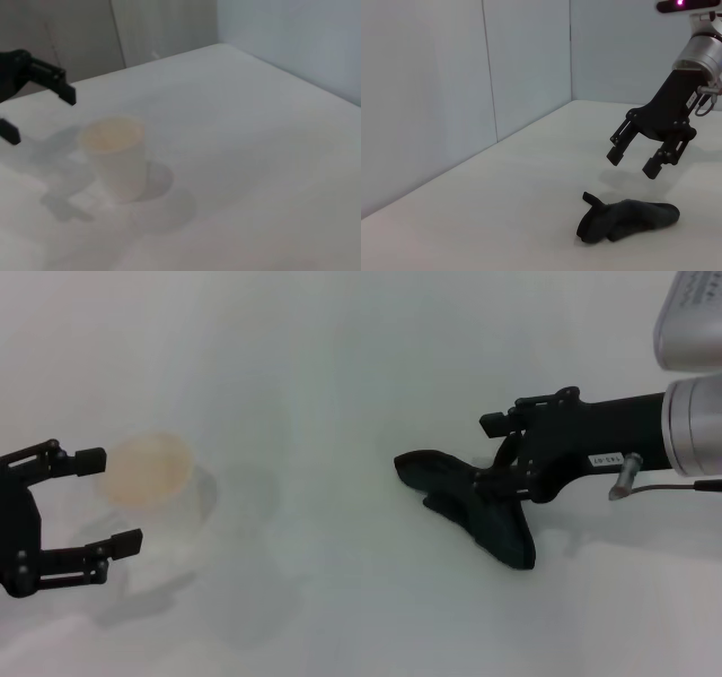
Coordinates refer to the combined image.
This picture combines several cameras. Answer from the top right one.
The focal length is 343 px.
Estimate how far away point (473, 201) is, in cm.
53.9
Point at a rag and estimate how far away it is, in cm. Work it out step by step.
Pixel: (626, 219)
Endpoints: (583, 217), (662, 228)
Apparent span = sqrt((662 - 583)^2 + (228 - 217)^2) = 80 px
Real span ≈ 10.9 cm
Depth = focal length * real span / apparent span = 343 * 10.9 / 80 = 46.7 cm
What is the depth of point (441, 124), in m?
0.624
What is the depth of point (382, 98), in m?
0.518
